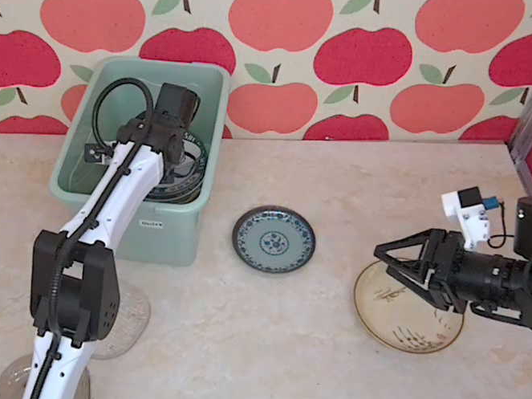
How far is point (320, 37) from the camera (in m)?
1.10
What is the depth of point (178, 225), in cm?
93.4
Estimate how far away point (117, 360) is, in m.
0.94
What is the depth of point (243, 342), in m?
0.96
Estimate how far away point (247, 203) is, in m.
1.14
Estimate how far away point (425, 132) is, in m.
1.26
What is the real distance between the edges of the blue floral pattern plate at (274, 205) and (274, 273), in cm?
13.9
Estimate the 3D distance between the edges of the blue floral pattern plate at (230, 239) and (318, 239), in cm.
15.9
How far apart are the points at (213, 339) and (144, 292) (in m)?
0.15
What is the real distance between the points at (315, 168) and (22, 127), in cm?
61.5
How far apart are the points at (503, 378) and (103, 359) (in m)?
0.63
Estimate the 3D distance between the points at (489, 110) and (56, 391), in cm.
100.5
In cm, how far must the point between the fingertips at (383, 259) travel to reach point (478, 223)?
12.2
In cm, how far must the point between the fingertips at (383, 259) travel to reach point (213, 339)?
33.3
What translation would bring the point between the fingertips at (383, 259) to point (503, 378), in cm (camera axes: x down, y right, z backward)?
20.1, 23.4, -15.7
